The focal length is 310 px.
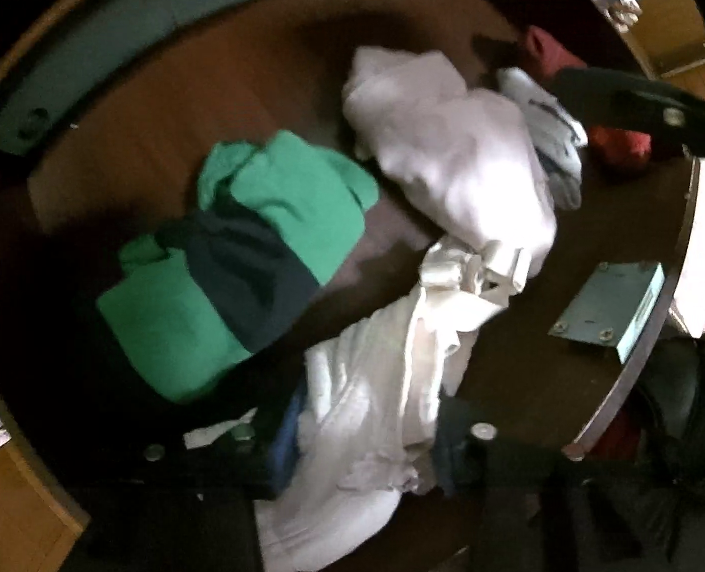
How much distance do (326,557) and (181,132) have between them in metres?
0.198

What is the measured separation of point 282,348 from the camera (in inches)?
5.93

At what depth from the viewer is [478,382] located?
147mm

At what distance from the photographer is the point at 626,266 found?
124 mm

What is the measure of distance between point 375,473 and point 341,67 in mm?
197

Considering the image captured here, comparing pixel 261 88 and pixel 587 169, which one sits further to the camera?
pixel 587 169

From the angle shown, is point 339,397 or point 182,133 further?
point 182,133

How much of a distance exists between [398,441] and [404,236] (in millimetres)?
108

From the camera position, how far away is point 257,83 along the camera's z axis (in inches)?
5.49

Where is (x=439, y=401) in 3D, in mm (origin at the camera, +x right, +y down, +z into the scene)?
(28, 37, 94)

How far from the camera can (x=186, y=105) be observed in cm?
13.2

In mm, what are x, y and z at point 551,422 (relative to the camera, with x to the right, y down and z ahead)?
(79, 54, 97)

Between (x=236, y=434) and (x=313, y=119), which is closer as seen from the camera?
(x=236, y=434)

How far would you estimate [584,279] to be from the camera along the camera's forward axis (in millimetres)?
146

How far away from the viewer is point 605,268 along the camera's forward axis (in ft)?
0.453

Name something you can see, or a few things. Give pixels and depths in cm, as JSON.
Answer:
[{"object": "cream white underwear", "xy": [393, 355], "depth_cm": 10.5}]

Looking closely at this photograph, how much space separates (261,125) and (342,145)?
4.4cm

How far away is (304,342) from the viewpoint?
0.507ft
